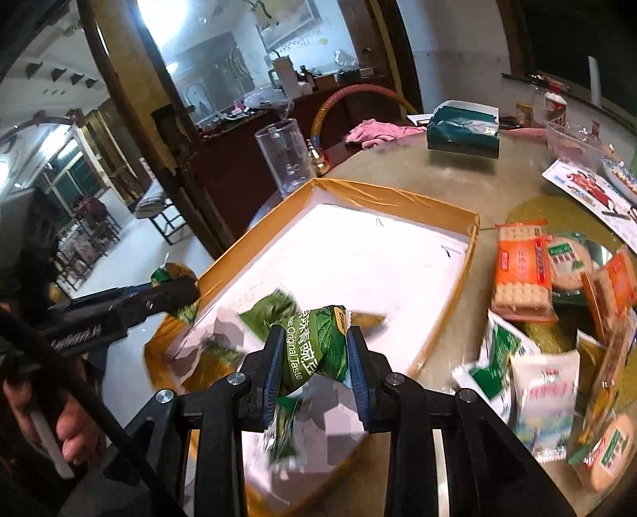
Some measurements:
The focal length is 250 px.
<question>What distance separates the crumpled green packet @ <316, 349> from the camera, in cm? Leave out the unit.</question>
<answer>10.6</answer>
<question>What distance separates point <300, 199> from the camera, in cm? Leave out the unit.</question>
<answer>32.3</answer>
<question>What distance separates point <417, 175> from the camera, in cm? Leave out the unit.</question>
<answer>39.7</answer>
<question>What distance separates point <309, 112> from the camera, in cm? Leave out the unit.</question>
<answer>107.3</answer>
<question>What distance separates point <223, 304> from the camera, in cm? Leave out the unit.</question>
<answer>27.0</answer>
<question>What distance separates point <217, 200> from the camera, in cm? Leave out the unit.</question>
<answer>113.2</answer>
